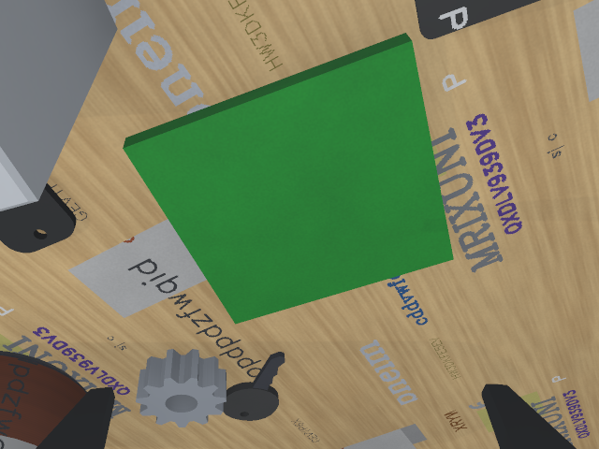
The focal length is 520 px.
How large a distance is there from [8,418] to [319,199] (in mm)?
129

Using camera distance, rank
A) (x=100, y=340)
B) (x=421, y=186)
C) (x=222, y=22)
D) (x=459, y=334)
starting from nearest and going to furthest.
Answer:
(x=222, y=22) → (x=421, y=186) → (x=100, y=340) → (x=459, y=334)

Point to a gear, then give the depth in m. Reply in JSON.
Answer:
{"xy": [182, 381], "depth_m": 0.196}

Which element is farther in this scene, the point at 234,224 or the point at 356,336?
the point at 356,336

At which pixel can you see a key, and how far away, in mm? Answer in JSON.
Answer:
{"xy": [32, 220], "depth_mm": 154}

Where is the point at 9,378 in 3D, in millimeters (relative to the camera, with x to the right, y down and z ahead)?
(-104, 55, 182)

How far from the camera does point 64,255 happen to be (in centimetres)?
16.7

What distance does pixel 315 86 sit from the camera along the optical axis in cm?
13.4

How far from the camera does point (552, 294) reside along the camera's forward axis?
206 millimetres

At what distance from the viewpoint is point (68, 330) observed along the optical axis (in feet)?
0.62

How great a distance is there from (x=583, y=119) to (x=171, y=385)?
0.16 m

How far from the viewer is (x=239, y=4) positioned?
12.5 cm

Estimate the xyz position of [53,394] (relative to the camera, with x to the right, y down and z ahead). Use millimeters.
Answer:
(-91, 63, 190)

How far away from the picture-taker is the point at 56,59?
8.7 centimetres

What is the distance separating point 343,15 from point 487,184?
73mm

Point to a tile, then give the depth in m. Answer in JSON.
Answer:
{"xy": [303, 182], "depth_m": 0.153}

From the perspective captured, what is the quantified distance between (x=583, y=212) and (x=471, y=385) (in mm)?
99

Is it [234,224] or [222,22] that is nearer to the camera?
[222,22]

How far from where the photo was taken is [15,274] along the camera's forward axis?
0.17m

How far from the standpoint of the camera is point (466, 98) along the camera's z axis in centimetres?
14.8
